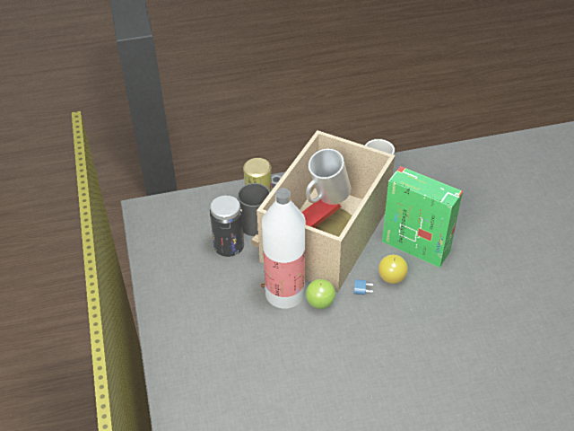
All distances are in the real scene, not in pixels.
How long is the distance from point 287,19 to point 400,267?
272.4cm

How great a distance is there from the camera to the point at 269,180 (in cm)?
187.7

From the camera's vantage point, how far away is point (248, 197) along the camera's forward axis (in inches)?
74.02

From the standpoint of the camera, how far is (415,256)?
1822mm

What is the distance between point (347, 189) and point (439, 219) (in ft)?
0.764

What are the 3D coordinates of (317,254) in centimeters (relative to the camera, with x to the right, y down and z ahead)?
(6.5, 8.5, 169.9)

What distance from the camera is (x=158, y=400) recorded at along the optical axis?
156.8 cm

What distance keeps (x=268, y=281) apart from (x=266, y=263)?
56mm

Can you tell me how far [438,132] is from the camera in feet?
11.556

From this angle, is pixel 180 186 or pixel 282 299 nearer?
pixel 282 299

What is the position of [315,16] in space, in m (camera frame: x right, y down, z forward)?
(0.151, -1.065, 4.198)

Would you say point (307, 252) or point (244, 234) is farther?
point (244, 234)

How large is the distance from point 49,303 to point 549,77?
253.4cm

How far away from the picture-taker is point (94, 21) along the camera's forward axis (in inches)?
164.81

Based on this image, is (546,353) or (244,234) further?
(244,234)

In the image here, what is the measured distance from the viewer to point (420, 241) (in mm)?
1782

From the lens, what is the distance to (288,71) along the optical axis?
385.7 cm
